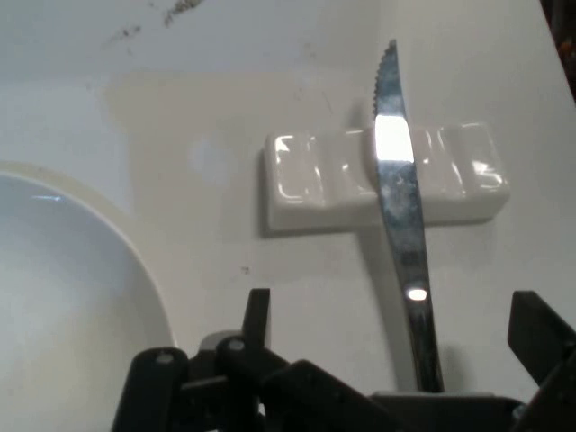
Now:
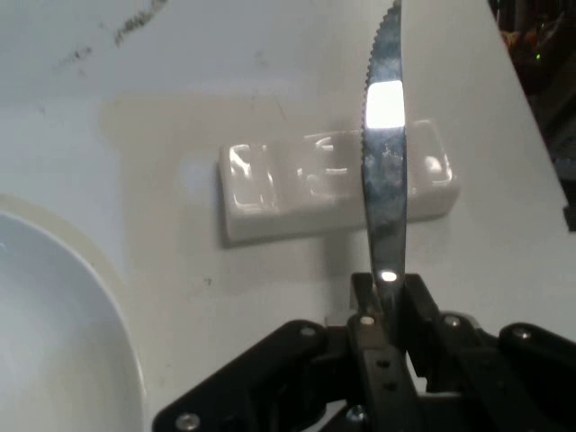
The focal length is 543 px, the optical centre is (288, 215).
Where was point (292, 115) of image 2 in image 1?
[338, 109]
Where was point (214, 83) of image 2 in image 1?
[262, 71]
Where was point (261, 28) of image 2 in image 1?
[312, 18]
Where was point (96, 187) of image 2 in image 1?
[140, 168]
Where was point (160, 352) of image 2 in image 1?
[196, 338]
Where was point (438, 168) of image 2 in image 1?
[487, 172]
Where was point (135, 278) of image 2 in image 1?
[174, 262]
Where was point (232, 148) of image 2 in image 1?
[279, 138]
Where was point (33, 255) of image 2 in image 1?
[77, 231]
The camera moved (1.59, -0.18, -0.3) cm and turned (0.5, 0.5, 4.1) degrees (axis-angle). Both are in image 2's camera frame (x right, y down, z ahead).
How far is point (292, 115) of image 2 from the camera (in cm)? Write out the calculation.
Same point in image 1: (338, 109)
Lens distortion: small
Without the rotation = (338, 109) rotated by (-0.5, -0.5, -4.1) degrees = (326, 111)
Shift in x = 326 - 292 = 34 px
Pixels from centre = 326 - 288 = 38 px
Depth = (focal length * move right - pixels from centre * move ahead) / shift = (543 * 1.59 - 38 * (-0.3)) / 34 = (863.37 - (-11.4)) / 34 = 874.77 / 34 = 25.7 cm
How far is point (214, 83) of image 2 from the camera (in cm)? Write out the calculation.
Same point in image 1: (262, 71)
Lens distortion: small
Without the rotation = (262, 71) rotated by (-0.5, -0.5, -4.1) degrees = (247, 78)
Shift in x = 247 - 214 = 33 px
Pixels from centre = 247 - 288 = -41 px
Depth = (focal length * move right - pixels from centre * move ahead) / shift = (543 * 1.59 - (-41) * (-0.3)) / 33 = (863.37 - 12.3) / 33 = 851.07 / 33 = 25.8 cm
